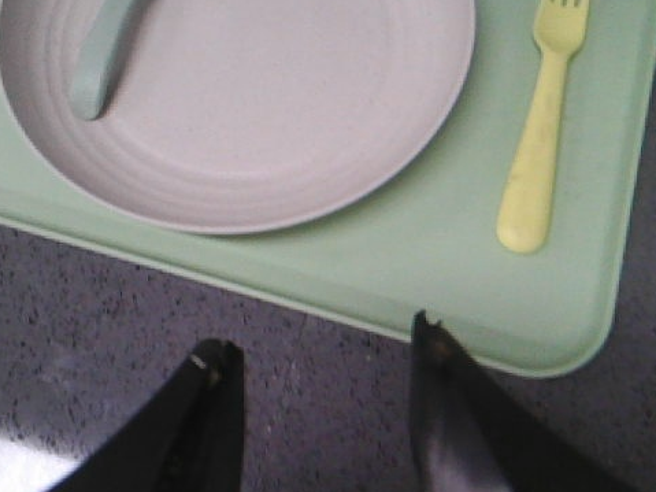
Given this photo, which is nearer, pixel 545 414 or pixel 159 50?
pixel 545 414

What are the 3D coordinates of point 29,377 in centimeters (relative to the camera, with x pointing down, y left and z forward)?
(5.6, 12.9, 29.4)

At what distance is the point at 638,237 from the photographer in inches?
12.20

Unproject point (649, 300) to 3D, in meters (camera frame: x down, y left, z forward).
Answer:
(0.023, -0.140, 0.302)

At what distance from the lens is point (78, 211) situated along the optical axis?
1.020ft

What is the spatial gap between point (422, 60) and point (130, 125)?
0.475 feet

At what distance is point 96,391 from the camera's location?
0.960 feet

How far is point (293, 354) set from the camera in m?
0.296

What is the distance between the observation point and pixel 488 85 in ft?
1.078

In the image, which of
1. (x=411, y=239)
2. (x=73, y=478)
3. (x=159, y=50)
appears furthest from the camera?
(x=159, y=50)

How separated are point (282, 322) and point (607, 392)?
13.9 cm

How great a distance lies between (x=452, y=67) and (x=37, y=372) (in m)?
0.227

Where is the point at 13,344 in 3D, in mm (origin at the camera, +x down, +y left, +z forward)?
(43, 138, 298)

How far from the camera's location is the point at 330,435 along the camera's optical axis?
0.287 m

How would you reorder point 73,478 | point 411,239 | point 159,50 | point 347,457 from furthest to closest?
point 159,50 → point 411,239 → point 347,457 → point 73,478

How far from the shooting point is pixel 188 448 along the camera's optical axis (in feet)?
0.266

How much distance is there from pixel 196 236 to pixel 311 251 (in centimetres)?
5.3

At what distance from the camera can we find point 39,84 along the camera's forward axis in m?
0.312

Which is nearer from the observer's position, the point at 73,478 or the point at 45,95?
the point at 73,478

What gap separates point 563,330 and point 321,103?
0.151 meters

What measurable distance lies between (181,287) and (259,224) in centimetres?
5.0

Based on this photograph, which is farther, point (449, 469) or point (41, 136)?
point (41, 136)

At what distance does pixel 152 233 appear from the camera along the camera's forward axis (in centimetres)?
30.8
